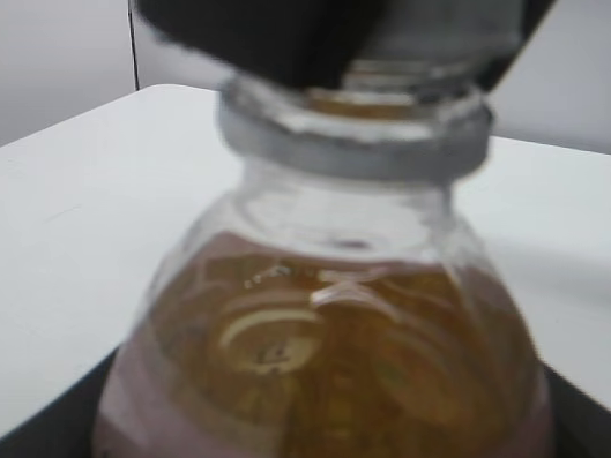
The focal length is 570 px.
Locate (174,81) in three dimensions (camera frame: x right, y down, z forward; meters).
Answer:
(-0.179, -0.203, 0.769)

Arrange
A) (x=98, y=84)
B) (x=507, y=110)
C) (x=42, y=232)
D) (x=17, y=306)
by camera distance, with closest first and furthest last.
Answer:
(x=17, y=306)
(x=42, y=232)
(x=507, y=110)
(x=98, y=84)

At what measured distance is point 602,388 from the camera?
305mm

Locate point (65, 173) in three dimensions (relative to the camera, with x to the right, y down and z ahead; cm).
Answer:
(-21.2, -4.9, 50.3)

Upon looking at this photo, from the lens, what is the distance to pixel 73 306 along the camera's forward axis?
1.132ft

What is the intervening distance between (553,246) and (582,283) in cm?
4.5

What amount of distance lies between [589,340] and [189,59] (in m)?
0.59

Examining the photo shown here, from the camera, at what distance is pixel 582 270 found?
0.40 metres

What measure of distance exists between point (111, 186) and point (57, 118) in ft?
0.91

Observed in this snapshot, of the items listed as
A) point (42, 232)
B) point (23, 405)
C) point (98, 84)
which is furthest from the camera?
point (98, 84)

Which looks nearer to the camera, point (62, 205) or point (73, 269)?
point (73, 269)

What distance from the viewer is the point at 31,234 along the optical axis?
1.355 ft

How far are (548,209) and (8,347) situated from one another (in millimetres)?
402

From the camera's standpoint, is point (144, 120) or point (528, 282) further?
point (144, 120)

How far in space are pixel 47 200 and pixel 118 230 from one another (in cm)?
8.1

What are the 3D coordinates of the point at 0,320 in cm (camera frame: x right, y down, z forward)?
(-17.5, 5.2, 33.2)

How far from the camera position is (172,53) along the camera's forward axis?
2.459ft

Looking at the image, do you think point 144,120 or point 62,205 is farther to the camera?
point 144,120

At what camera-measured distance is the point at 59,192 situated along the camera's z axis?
47.0 centimetres

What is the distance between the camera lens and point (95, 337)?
323mm

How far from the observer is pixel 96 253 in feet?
1.30

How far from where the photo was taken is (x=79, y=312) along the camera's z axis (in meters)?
0.34

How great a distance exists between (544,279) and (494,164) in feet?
0.62
